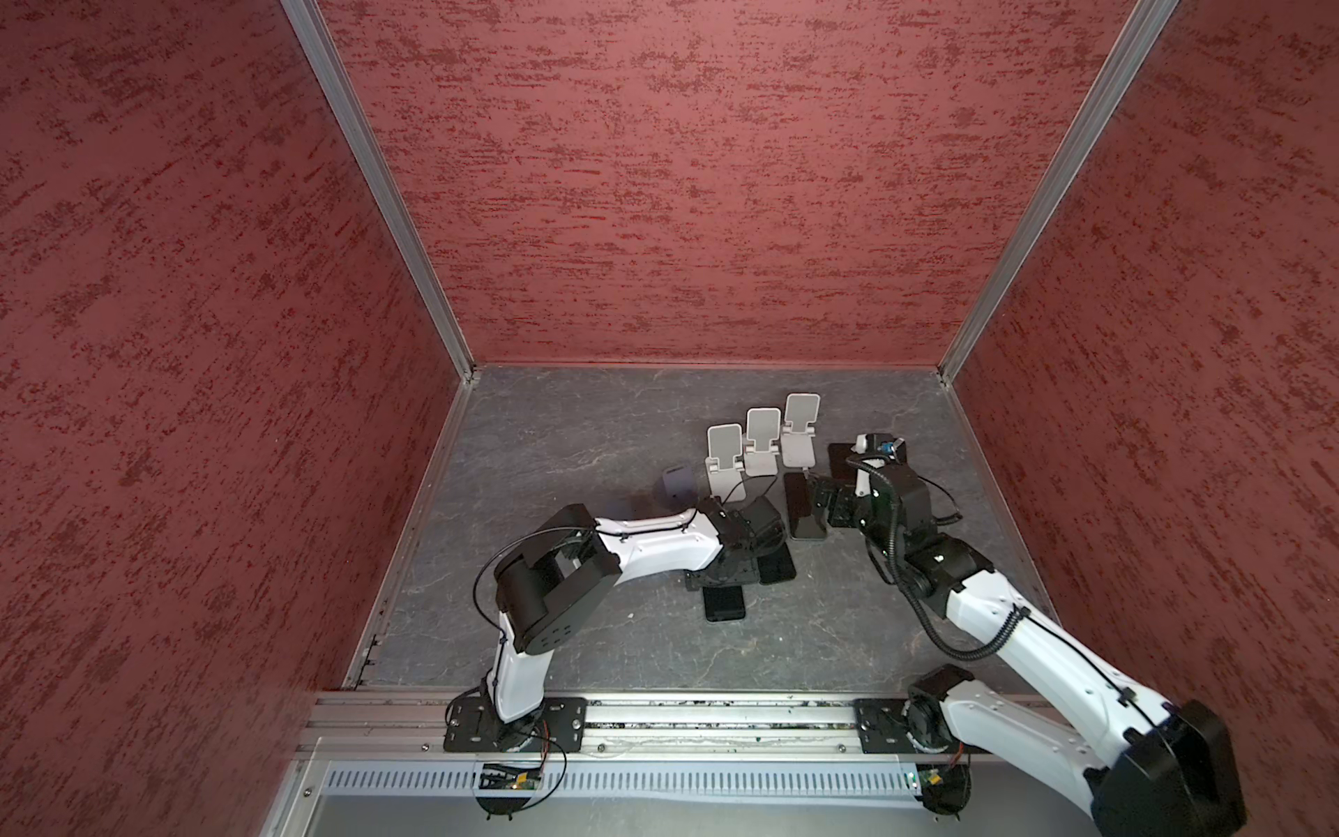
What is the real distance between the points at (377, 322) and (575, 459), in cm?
44.4
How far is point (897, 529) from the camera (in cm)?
60.7
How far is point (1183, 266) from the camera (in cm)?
68.5
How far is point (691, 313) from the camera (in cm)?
113.5
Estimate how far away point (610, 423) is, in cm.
112.8
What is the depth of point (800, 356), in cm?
125.0
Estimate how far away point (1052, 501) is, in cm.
92.8
